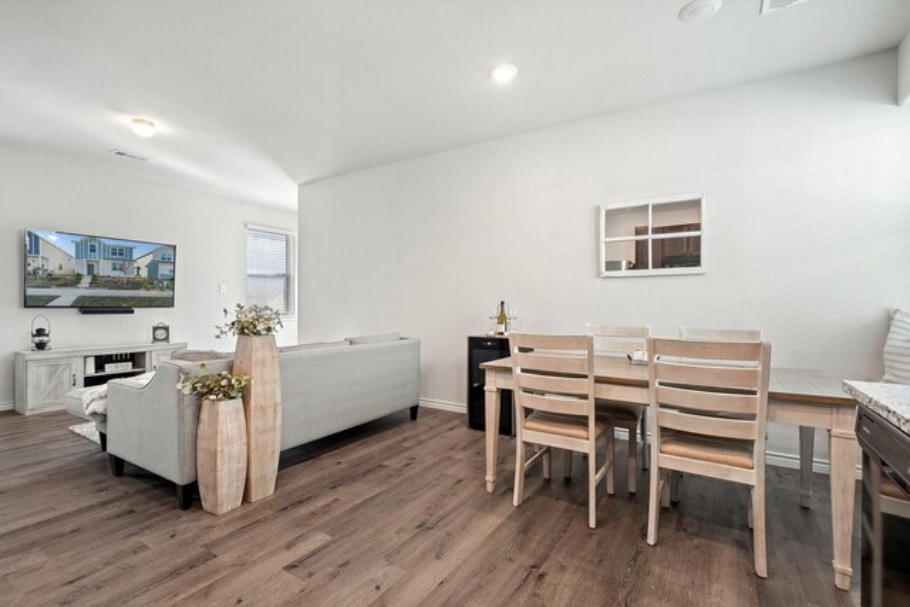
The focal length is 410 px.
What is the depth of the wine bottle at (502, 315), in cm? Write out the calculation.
Edges: (502, 300), (501, 335)
Actual span ≈ 32.8 cm
Span in pixels = sqrt((502 - 501)^2 + (335 - 300)^2) = 35 px
Depth = focal length * actual span / span in pixels = 410 * 32.8 / 35 = 384.2 cm
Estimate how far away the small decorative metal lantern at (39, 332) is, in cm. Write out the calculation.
Edges: (40, 314), (42, 351)
Actual span ≈ 40.7 cm
Span in pixels = sqrt((42 - 40)^2 + (351 - 314)^2) = 37 px
Depth = focal length * actual span / span in pixels = 410 * 40.7 / 37 = 451.0 cm
